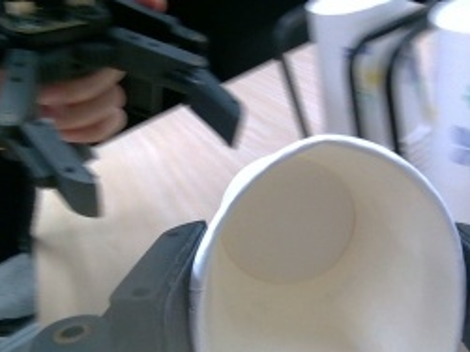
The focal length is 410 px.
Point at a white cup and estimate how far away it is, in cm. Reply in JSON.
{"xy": [328, 281], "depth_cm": 15.8}
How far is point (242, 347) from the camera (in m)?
0.11
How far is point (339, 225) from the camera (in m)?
0.15
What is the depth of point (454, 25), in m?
0.14
